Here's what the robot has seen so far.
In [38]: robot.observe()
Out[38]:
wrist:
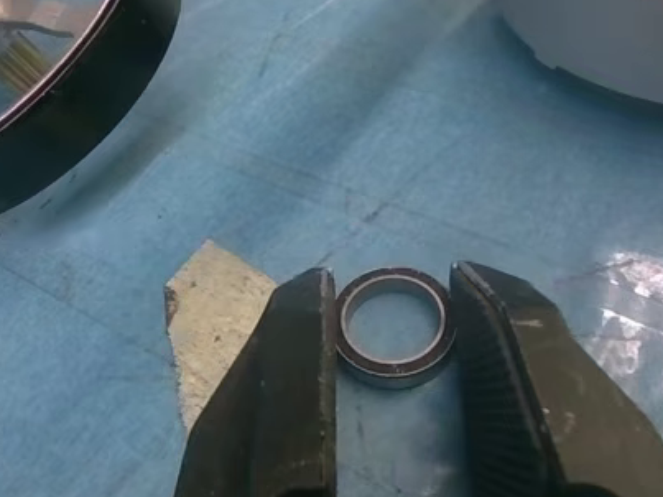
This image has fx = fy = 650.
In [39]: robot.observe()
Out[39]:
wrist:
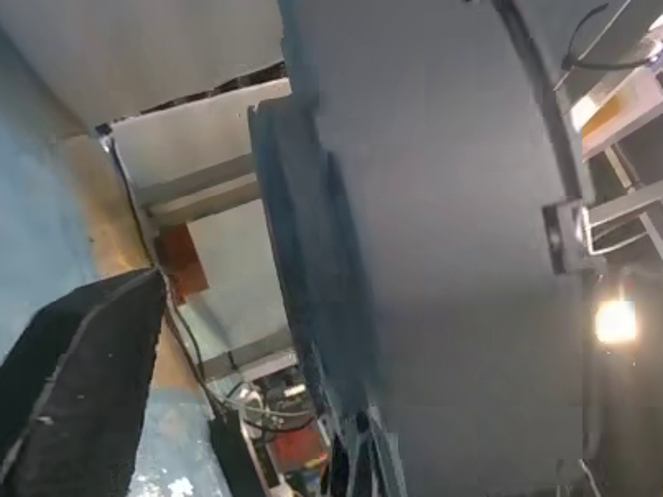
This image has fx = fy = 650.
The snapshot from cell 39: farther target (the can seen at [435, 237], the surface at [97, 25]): surface at [97, 25]
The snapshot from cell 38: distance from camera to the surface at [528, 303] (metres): 0.085
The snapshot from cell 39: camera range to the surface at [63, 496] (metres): 0.068
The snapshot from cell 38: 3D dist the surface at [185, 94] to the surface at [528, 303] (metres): 0.097
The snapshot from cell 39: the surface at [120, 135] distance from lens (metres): 1.023
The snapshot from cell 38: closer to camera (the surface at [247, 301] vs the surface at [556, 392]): surface at [556, 392]
